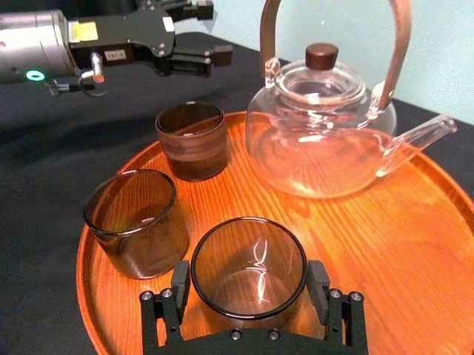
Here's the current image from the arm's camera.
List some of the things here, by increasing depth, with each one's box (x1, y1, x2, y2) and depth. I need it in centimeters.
1. round wooden tray: [76, 112, 474, 355]; 23.4 cm
2. glass teapot: [245, 0, 456, 198]; 24.1 cm

